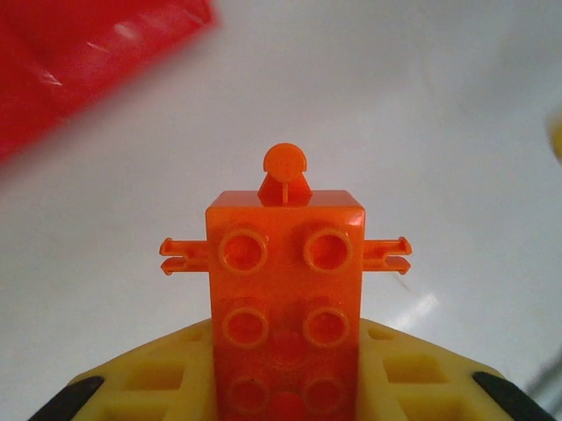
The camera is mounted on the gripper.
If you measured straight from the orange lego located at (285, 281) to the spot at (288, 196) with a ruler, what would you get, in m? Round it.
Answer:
Close to 0.02 metres.
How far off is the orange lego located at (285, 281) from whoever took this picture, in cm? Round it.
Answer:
Its depth is about 7 centimetres.
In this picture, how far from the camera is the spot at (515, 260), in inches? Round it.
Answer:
Depth: 10 inches.
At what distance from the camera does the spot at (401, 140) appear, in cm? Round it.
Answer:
27 centimetres, roughly.
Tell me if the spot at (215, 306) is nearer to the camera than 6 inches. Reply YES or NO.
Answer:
YES
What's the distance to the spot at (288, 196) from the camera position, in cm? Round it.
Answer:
8 centimetres.
